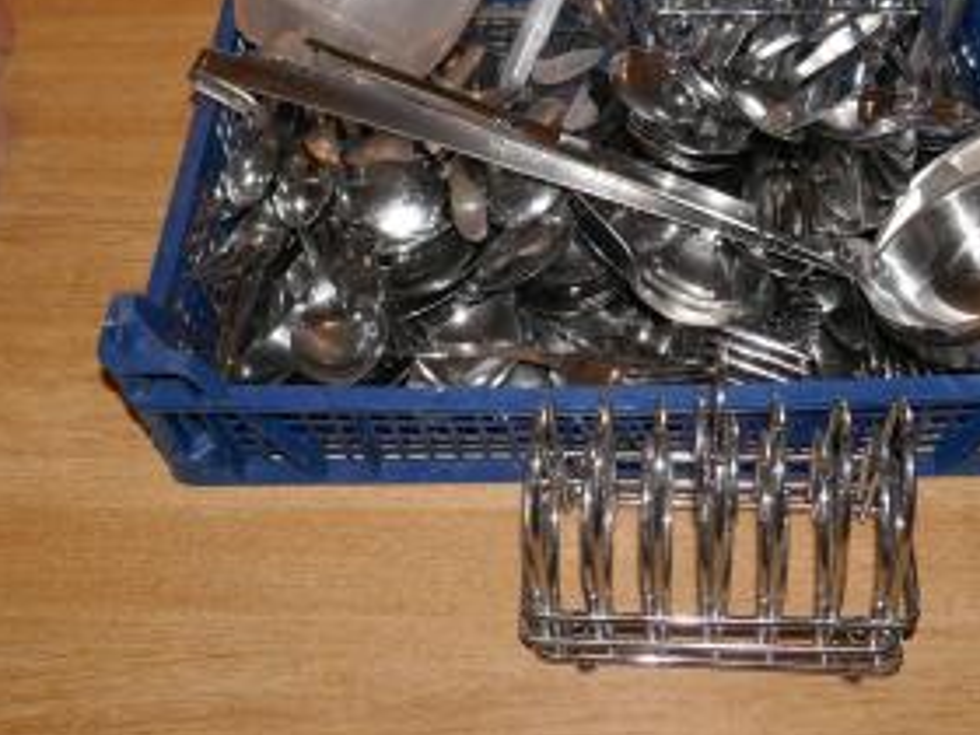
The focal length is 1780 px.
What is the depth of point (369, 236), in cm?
78.6
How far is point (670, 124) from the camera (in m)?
0.792
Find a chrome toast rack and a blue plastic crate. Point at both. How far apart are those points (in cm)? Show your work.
Chrome toast rack: pixel (712, 544), depth ≈ 65.4 cm
Blue plastic crate: pixel (498, 418), depth ≈ 69.6 cm
Offset across the image ≈ 9.0 cm
Depth offset = 69.6 - 65.4 = 4.2 cm
Straight-line distance = √(offset across the image² + depth offset²) = √(9.0² + 4.2²) = 9.9 cm
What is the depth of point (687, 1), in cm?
87.3
